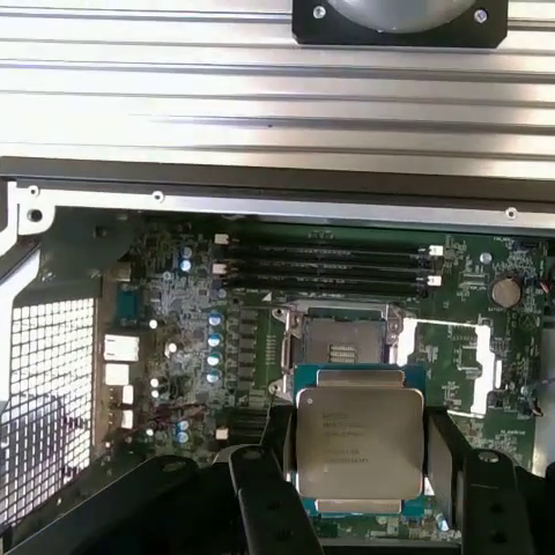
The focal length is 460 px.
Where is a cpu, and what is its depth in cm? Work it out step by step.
Position in the image: (360, 442)
Endpoints: (359, 513), (360, 371)
Size in pixels = sqrt((360 - 359)^2 + (513 - 371)^2) = 142 px
Physical size: about 4.8 cm
Depth = focal length * physical size / size in pixels = 460 * 4.8 / 142 = 15.5 cm
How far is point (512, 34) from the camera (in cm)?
16.4
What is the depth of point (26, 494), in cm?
23.2
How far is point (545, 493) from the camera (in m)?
0.110
